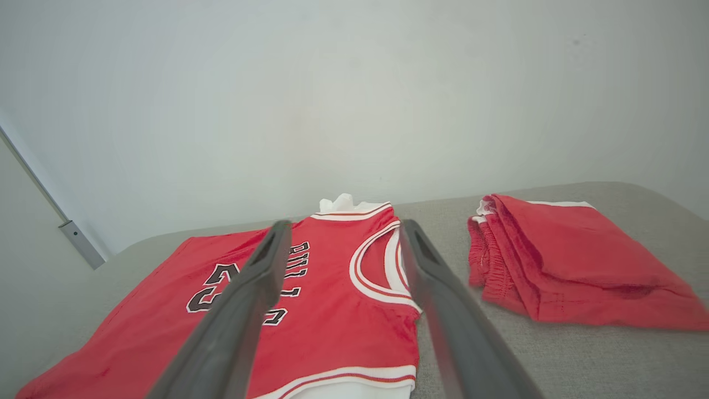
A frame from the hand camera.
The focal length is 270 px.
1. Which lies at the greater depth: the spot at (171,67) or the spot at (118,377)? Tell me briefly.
I'd go with the spot at (171,67).
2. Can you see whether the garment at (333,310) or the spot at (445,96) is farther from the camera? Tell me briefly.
The spot at (445,96) is farther.
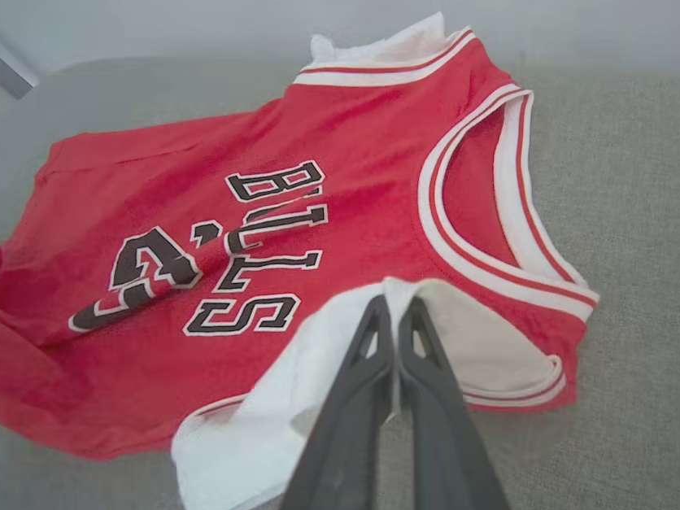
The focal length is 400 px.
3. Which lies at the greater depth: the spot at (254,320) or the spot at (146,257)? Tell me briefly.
I'd go with the spot at (146,257).
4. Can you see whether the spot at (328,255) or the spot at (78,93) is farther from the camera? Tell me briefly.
The spot at (78,93) is farther.
